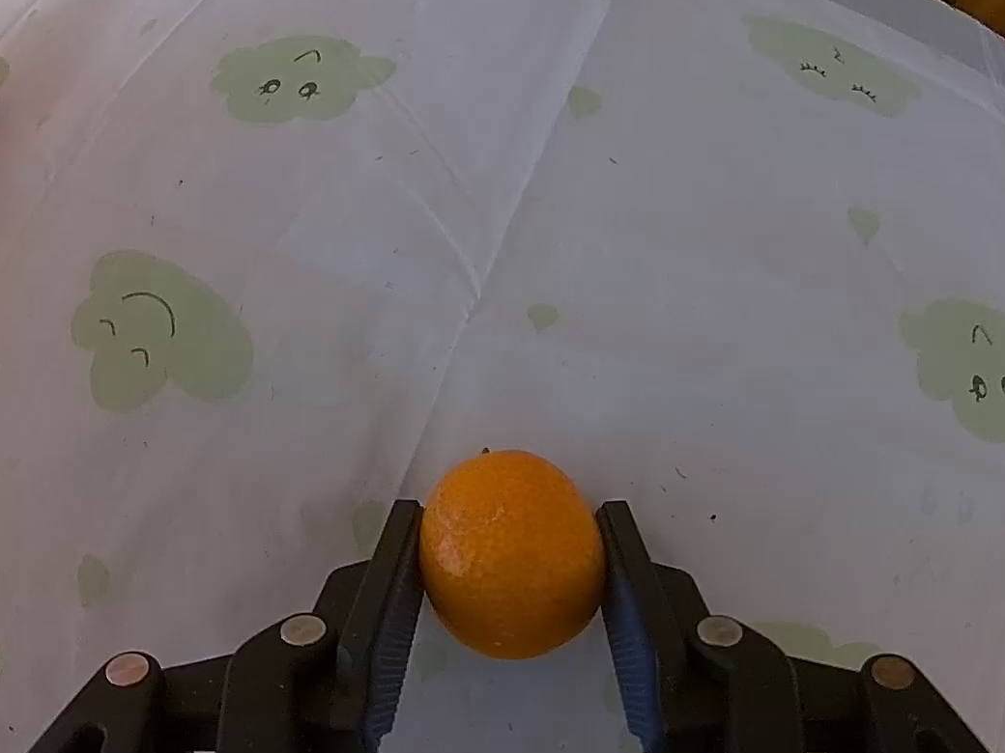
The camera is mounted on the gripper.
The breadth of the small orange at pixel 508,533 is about 0.03 meters.
